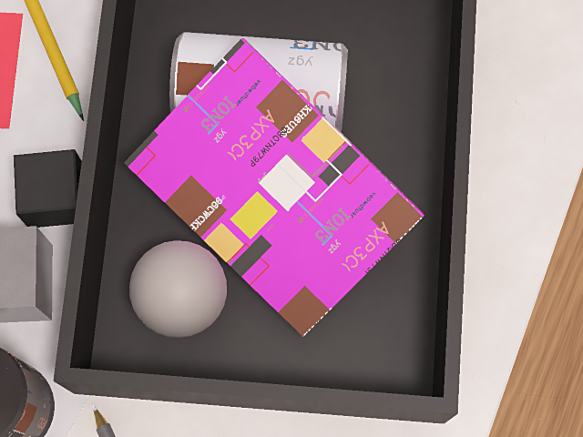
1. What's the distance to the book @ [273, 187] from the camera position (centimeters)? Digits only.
82.3
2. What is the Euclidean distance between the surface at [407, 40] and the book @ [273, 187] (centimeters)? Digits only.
17.2
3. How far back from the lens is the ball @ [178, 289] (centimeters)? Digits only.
79.1
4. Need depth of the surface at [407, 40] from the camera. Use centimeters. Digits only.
90.5
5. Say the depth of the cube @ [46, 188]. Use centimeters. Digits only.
83.5
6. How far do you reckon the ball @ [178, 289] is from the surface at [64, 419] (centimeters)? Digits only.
13.5
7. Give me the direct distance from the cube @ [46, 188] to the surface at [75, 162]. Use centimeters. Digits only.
2.7
